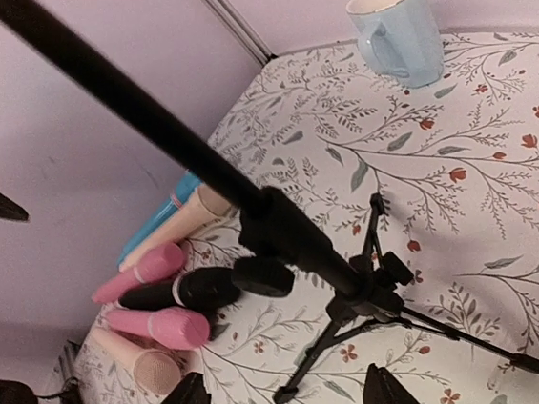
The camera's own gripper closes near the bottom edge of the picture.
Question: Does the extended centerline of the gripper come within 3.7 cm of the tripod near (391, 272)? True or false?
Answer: false

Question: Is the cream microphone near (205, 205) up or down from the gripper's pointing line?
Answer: In gripper coordinates, pointing straight at the cream microphone near (205, 205) requires the gripper to move down.

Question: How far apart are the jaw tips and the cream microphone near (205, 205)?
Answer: 30.8 cm away.

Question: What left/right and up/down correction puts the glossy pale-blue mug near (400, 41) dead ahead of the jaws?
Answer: Move 11.2 cm to the right and 12.9 cm up.

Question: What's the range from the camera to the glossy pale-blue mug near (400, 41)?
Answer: Close to 26.3 cm.

